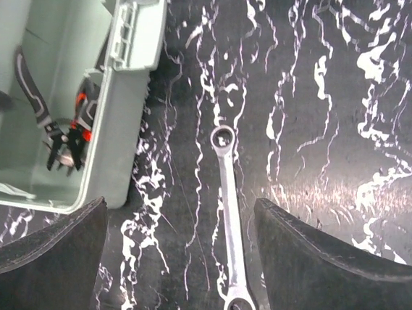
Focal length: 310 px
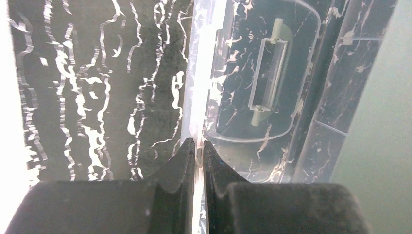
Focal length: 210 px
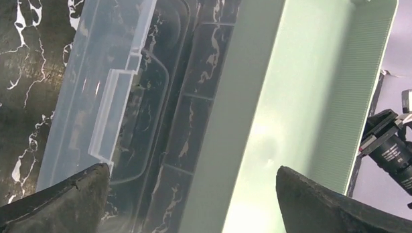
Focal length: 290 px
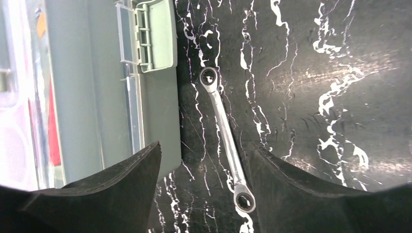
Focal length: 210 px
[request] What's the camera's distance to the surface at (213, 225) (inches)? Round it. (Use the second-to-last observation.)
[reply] Approx. 8 inches
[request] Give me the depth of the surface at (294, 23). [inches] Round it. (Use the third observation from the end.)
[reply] Approx. 10 inches
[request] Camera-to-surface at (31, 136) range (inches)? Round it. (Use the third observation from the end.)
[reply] Approx. 12 inches
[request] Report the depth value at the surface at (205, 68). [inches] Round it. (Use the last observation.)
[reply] Approx. 13 inches
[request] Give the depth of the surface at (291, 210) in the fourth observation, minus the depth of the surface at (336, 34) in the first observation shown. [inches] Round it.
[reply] -12 inches
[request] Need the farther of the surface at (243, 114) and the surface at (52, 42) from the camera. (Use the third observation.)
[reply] The surface at (52, 42)
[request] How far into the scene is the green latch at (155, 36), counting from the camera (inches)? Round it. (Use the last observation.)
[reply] Approx. 11 inches
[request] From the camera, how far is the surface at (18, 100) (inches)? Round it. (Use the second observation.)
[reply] Approx. 11 inches
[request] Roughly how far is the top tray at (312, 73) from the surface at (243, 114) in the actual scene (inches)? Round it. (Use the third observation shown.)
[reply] Approx. 5 inches
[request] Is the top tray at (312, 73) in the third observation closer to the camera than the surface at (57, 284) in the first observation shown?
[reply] No
